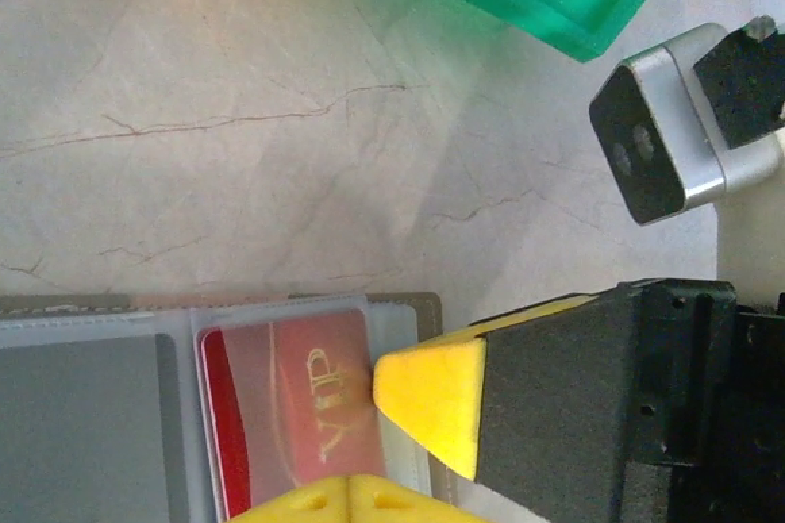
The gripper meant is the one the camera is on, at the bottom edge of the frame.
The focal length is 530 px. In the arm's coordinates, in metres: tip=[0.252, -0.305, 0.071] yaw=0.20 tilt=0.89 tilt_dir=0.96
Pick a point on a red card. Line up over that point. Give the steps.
Red card: at (292, 411)
Where the gripper would land: (231, 471)
Error right in the picture ≈ 0.017 m
Error up in the picture ≈ 0.013 m
Picture right, in the arm's axes = (cos(yaw), sin(yaw)) = (cos(0.20), sin(0.20)) = (0.980, 0.199)
Picture up, in the arm's axes = (-sin(yaw), cos(yaw)) = (-0.199, 0.980)
Move = error right · picture right + error up · picture up = 0.017 · (0.980, 0.199) + 0.013 · (-0.199, 0.980) = (0.014, 0.016) m
New position = tip + move = (0.252, -0.305) + (0.014, 0.016) = (0.266, -0.289) m
Distance to move = √(0.014² + 0.016²) = 0.021 m
Lined up to begin with (within 0.02 m)? 0.021 ≥ 0.02, so no
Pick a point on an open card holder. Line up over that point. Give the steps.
Open card holder: at (43, 439)
Where the gripper would land: (231, 471)
Error right in the picture ≈ -0.039 m
Error up in the picture ≈ 0.011 m
Picture right, in the arm's axes = (cos(yaw), sin(yaw)) = (cos(0.20), sin(0.20)) = (0.980, 0.199)
Picture up, in the arm's axes = (-sin(yaw), cos(yaw)) = (-0.199, 0.980)
Move = error right · picture right + error up · picture up = -0.039 · (0.980, 0.199) + 0.011 · (-0.199, 0.980) = (-0.040, 0.003) m
New position = tip + move = (0.252, -0.305) + (-0.040, 0.003) = (0.212, -0.302) m
Distance to move = √((-0.040)² + 0.003²) = 0.040 m
Lined up to begin with (within 0.02 m)? 0.040 ≥ 0.02, so no
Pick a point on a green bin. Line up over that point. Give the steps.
Green bin: at (542, 6)
Where the gripper would land: (231, 471)
Error right in the picture ≈ 0.097 m
Error up in the picture ≈ 0.145 m
Picture right, in the arm's axes = (cos(yaw), sin(yaw)) = (cos(0.20), sin(0.20)) = (0.980, 0.199)
Picture up, in the arm's axes = (-sin(yaw), cos(yaw)) = (-0.199, 0.980)
Move = error right · picture right + error up · picture up = 0.097 · (0.980, 0.199) + 0.145 · (-0.199, 0.980) = (0.066, 0.161) m
New position = tip + move = (0.252, -0.305) + (0.066, 0.161) = (0.318, -0.144) m
Distance to move = √(0.066² + 0.161²) = 0.174 m
Lined up to begin with (within 0.02 m)? 0.174 ≥ 0.02, so no
